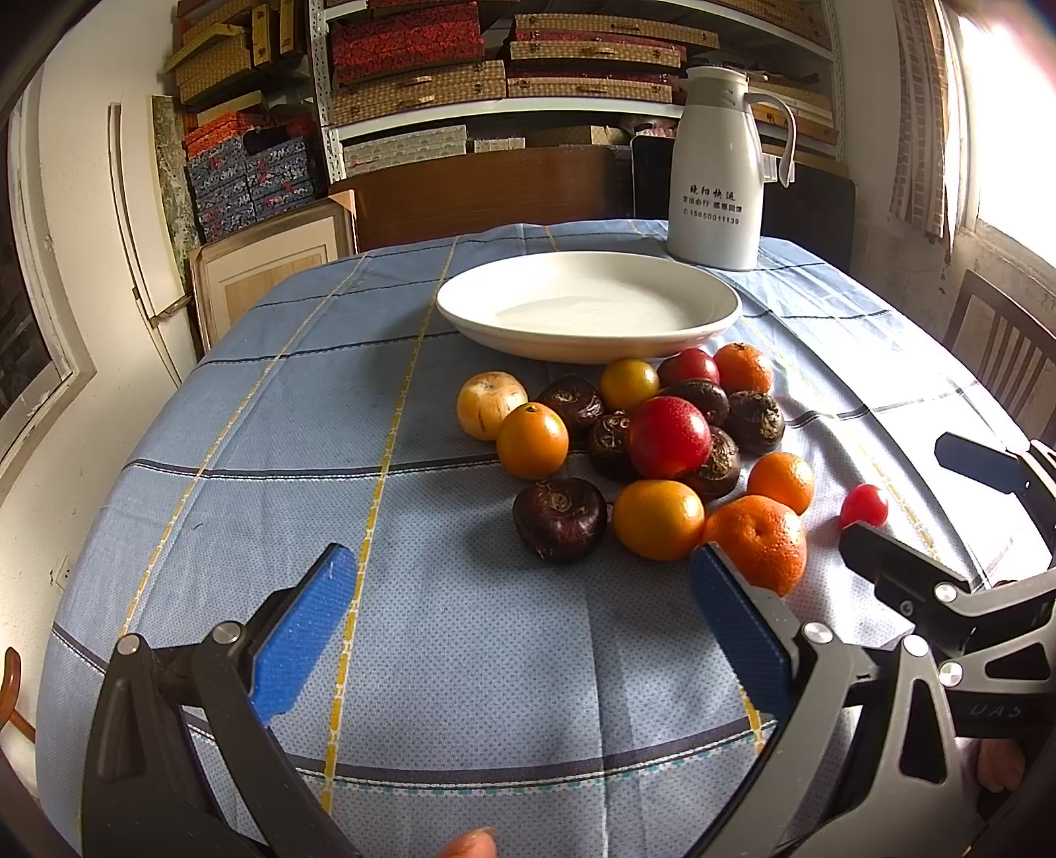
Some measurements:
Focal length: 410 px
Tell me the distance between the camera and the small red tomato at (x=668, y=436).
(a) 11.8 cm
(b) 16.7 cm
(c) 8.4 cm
b
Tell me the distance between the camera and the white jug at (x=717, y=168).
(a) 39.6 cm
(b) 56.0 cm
a
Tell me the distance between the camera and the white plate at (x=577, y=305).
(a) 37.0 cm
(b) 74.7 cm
a
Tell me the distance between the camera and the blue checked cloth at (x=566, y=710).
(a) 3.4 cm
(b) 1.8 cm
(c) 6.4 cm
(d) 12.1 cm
d
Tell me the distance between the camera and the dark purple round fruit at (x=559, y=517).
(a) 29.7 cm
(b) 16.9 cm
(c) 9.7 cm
b
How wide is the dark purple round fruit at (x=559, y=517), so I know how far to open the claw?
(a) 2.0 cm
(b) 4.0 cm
b
